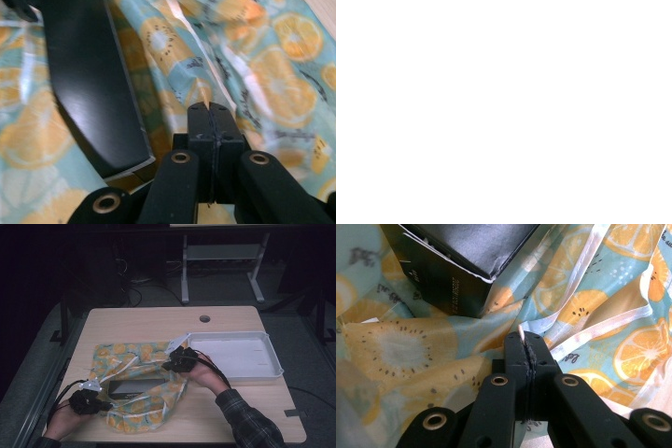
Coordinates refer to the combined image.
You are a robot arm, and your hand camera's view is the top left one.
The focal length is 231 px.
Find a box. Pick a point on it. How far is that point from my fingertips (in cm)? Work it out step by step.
Where the fingertips would meet: pixel (201, 116), depth ≈ 11.2 cm
Box: pixel (91, 76), depth ≈ 14.9 cm
Forward = object depth - fingertip depth = 14.9 - 11.2 = 3.7 cm
Right of the fingertips ≈ -6.9 cm
Down from the fingertips ≈ -2.4 cm
Straight-line distance = sqrt(forward^2 + right^2 + down^2) = sqrt(3.7^2 + (-6.9)^2 + (-2.4)^2) = 8.2 cm
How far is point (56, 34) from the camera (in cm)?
16.5
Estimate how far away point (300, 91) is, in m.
0.193
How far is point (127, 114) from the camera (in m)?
0.138
